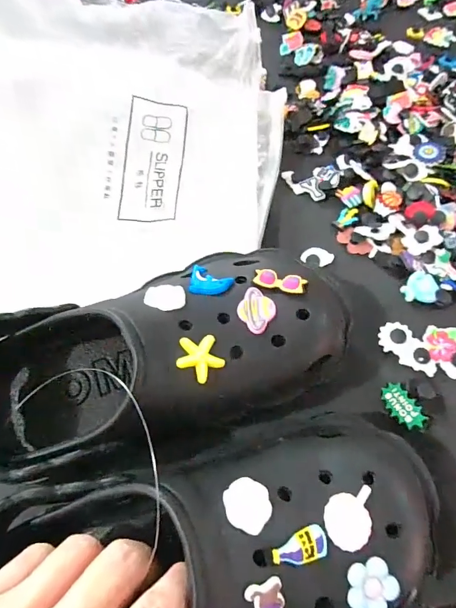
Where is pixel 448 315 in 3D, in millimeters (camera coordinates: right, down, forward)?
(165, 8, 296)

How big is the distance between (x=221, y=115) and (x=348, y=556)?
0.35 meters

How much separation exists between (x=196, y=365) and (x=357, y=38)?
17.70 inches

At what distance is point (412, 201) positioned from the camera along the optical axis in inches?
13.85

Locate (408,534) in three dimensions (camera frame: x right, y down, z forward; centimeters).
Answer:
(8.6, 11.0, 18.9)

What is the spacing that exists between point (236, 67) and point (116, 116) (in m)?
0.13

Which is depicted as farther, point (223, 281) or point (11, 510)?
point (223, 281)

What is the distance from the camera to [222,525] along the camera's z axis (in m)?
0.17

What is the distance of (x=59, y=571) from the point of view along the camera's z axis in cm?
15.8

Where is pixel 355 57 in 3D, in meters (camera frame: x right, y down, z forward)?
(0.145, -0.281, 0.449)

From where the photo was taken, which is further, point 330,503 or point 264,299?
point 264,299

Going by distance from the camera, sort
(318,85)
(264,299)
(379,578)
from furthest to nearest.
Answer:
1. (318,85)
2. (264,299)
3. (379,578)

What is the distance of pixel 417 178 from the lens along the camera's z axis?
355 millimetres

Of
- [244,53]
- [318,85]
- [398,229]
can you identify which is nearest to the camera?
[398,229]

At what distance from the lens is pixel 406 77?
16.61 inches

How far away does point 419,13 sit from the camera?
1.615ft

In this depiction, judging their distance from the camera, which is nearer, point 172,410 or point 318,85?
point 172,410

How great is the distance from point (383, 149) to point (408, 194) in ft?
0.17

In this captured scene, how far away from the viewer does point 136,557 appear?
16.3 centimetres

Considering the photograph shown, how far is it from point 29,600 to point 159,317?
12.9cm

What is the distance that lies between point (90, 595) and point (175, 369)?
0.10 meters

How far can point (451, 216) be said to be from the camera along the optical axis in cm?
33.1

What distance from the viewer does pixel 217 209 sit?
0.34 metres
